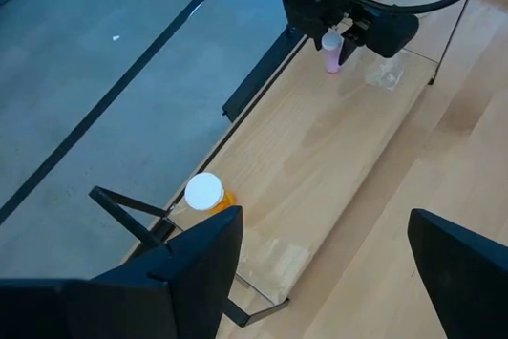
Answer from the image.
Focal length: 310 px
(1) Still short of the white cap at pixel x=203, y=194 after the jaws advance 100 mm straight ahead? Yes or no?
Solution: Yes
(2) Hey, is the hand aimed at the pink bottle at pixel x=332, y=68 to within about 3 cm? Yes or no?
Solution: No
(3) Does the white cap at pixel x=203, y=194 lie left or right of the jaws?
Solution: Left
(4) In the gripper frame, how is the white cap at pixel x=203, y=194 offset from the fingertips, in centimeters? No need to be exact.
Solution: Left 12 cm, down 10 cm, forward 24 cm
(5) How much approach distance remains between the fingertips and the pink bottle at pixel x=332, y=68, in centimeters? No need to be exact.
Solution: 39 cm
